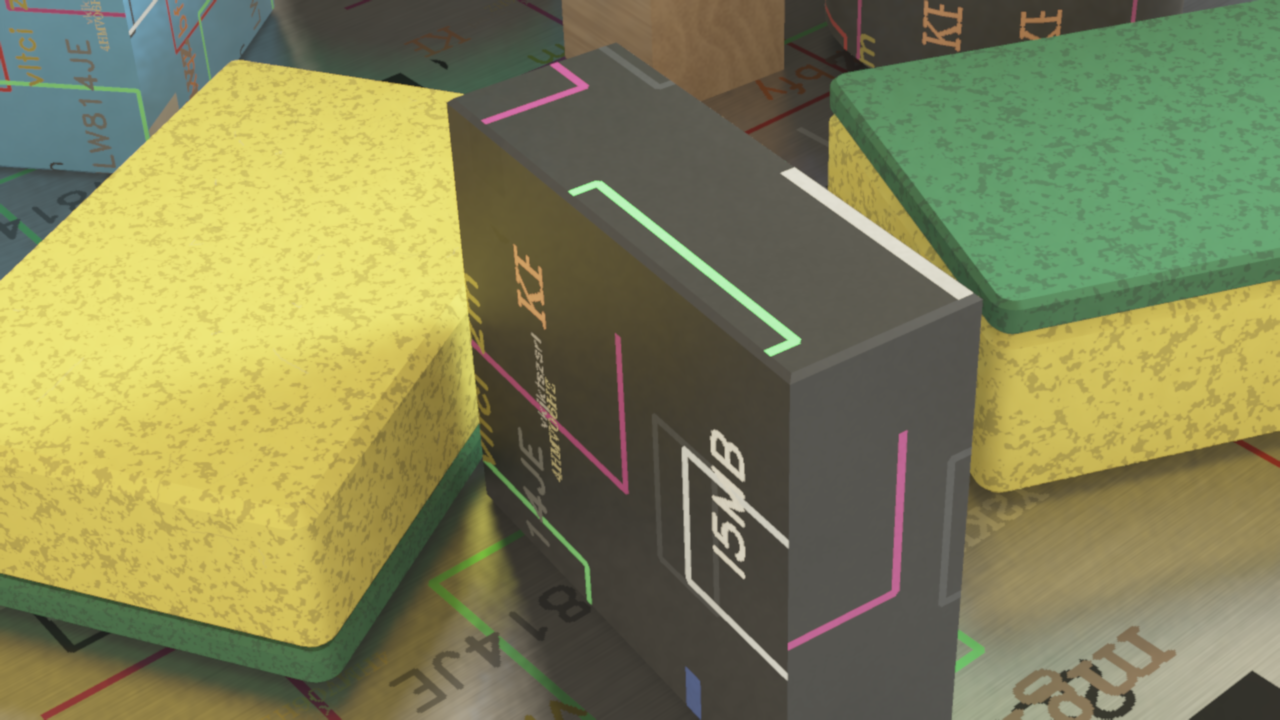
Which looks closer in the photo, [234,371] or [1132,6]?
[234,371]

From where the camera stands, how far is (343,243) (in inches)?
13.10

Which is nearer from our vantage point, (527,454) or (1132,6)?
(527,454)

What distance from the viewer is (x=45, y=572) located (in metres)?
0.305

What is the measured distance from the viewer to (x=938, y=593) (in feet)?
0.891

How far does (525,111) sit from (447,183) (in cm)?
6.4

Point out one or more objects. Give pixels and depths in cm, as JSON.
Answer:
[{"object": "box", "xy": [716, 395], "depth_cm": 25.1}]

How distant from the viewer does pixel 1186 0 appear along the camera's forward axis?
45.5cm

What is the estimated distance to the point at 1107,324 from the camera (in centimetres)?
31.1

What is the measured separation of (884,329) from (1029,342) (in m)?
0.073

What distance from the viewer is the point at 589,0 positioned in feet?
1.401

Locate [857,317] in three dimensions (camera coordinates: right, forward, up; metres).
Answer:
(0.025, 0.243, 0.005)

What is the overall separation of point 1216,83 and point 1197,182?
0.105 ft

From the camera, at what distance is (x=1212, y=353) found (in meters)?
0.320

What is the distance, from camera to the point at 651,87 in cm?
28.8

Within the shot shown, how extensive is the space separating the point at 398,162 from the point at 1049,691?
0.138m

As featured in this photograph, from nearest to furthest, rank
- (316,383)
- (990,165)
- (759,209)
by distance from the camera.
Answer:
(759,209)
(316,383)
(990,165)

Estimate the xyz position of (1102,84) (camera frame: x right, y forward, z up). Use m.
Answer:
(0.077, 0.353, 0.046)
